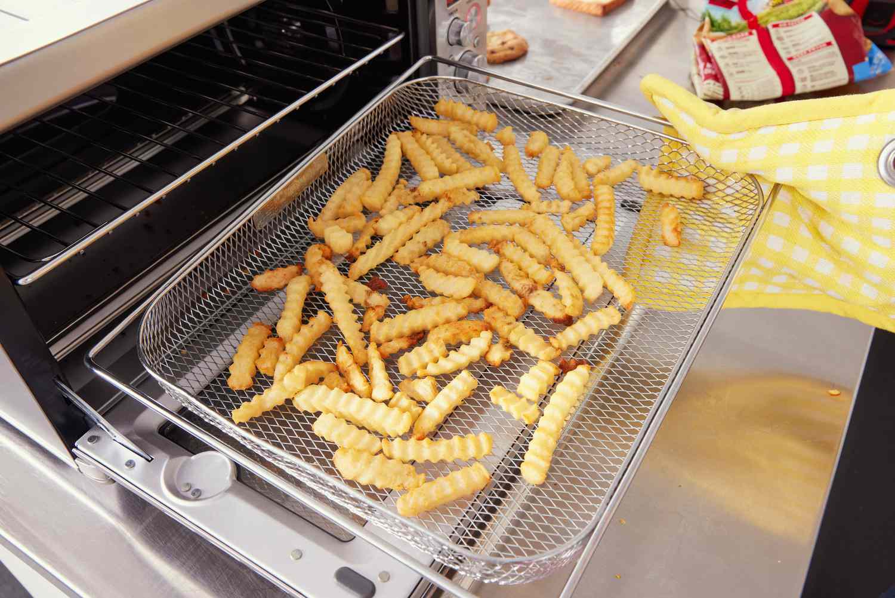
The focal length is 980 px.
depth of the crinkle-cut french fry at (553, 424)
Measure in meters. Around 0.53 m.
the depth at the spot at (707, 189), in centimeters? Around 67 cm.
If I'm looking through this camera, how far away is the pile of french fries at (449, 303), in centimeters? Around 59 cm.
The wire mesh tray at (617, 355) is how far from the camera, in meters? Around 0.59 m.
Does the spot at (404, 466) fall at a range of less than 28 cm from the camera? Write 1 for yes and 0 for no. 0
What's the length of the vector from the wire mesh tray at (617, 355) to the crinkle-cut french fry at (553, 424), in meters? Around 0.09 m.
